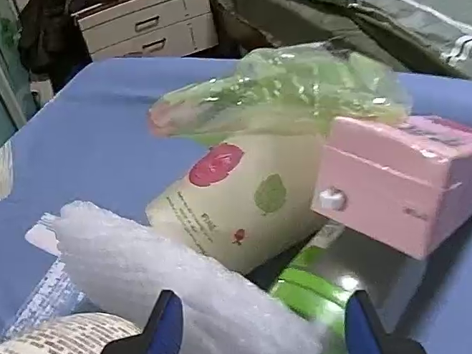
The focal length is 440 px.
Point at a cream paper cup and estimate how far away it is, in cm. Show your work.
Location: (246, 198)
Endpoints: (217, 145), (281, 253)
Apparent span = sqrt((281 - 217)**2 + (253 - 145)**2) = 126 px
True span ~ 5.6 cm
Distance from the camera = focal length * true span / apparent span = 440 * 5.6 / 126 = 19.6 cm
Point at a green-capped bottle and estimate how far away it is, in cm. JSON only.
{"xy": [318, 298], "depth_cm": 15.2}
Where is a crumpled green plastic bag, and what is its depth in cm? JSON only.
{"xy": [289, 90], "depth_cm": 17.8}
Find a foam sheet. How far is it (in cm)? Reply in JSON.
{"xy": [196, 305], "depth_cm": 13.6}
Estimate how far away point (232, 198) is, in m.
0.18
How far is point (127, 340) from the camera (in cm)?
9.4
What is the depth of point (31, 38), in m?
1.71
